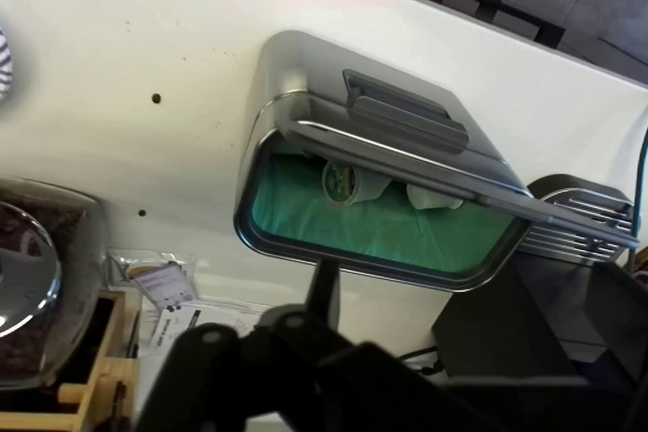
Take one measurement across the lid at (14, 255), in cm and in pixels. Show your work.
Real size ≈ 11.1 cm
Edges: (14, 207), (14, 330)
Apparent size = 330 - 207 = 123 px
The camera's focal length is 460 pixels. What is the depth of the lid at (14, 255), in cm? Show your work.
Depth = focal length × real size / apparent size = 460 × 11.1 / 123 = 41.5 cm
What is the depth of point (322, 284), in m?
0.137
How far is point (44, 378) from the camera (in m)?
0.466
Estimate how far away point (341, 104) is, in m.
0.355
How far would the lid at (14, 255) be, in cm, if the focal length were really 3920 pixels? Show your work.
Depth = focal length × real size / apparent size = 3920 × 11.1 / 123 = 353.8 cm
